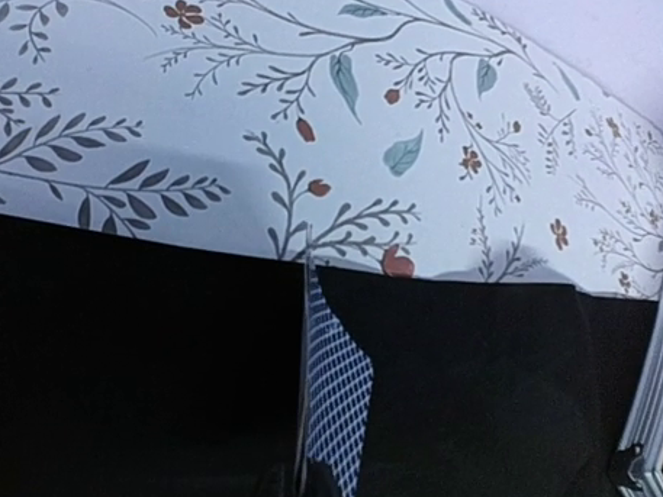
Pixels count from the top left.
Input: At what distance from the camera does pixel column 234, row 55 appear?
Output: About 17.4 cm.
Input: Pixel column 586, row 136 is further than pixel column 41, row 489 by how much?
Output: About 19.0 cm.
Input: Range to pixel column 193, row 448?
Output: About 13.0 cm.
